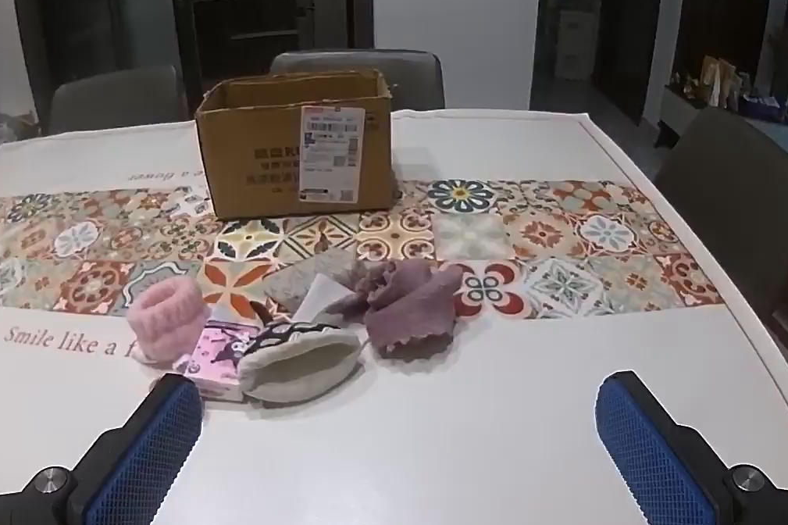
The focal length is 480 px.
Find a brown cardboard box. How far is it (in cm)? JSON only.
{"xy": [249, 118], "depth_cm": 52.3}
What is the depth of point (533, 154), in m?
0.767
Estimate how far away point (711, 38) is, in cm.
219.7
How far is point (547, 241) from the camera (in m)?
0.563
